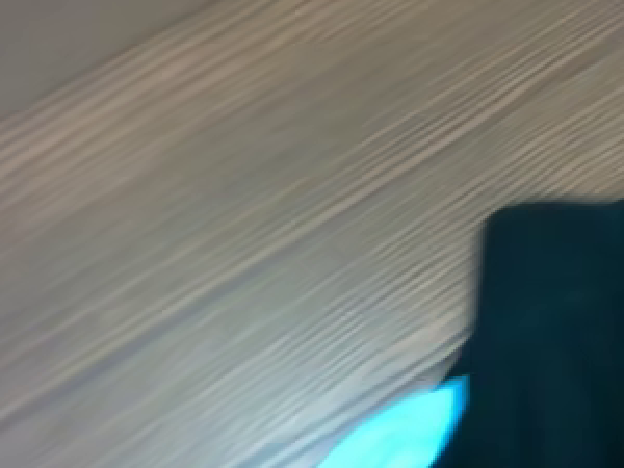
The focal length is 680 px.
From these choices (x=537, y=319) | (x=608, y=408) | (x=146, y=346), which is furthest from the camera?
(x=146, y=346)

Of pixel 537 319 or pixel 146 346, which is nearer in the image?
pixel 537 319

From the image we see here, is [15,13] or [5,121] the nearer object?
[15,13]

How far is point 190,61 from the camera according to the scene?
16.54 inches

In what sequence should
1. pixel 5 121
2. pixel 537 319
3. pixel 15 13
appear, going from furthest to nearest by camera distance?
pixel 5 121
pixel 15 13
pixel 537 319

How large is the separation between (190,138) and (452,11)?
168mm

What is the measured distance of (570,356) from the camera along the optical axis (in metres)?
0.29

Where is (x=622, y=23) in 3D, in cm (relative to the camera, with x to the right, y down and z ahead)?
(17.7, -12.0, 36.9)

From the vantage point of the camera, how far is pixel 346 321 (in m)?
0.33

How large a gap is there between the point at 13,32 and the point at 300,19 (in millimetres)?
153

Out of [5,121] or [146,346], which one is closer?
[146,346]

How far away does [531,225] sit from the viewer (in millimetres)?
328

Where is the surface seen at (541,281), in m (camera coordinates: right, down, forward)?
(0.111, 0.023, 0.312)

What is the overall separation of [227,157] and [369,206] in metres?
0.09

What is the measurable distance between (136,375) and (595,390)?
0.22 metres

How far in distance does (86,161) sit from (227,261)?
4.24 inches

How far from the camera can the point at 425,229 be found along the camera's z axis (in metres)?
0.34

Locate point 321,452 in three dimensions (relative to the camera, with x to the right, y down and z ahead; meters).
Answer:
(0.005, 0.101, 0.310)

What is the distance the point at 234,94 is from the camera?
15.89 inches

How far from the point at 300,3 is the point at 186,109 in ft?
0.31

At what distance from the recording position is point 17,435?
34.8 centimetres

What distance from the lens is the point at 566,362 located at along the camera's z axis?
11.48 inches

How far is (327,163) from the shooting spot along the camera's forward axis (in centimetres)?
37.3
